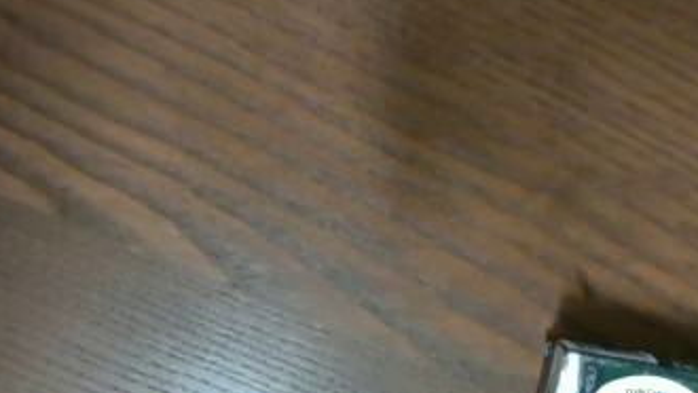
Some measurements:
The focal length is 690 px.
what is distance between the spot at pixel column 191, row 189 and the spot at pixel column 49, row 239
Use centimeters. 4.9 centimeters.
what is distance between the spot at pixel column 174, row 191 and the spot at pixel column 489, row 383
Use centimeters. 12.6 centimeters.
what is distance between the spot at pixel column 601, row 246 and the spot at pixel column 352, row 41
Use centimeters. 11.1 centimeters.
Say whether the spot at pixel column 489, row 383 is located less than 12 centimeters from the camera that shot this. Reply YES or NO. NO.
